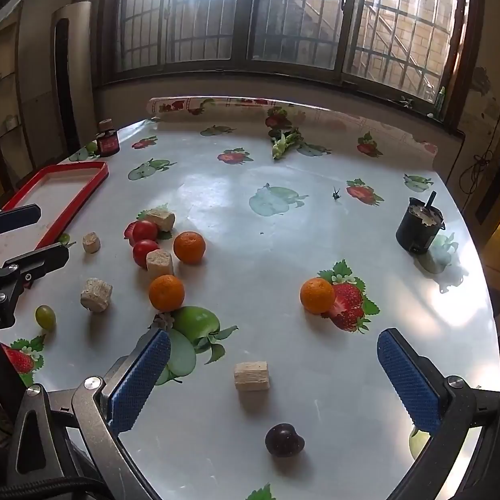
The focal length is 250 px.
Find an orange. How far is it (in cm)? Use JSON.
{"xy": [317, 292], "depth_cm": 23.1}
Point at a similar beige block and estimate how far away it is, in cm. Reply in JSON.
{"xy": [250, 375], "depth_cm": 17.3}
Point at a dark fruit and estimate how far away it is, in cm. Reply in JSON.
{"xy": [283, 441], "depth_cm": 13.8}
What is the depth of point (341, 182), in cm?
44.8
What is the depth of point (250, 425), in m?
0.163
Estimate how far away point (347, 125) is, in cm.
59.0
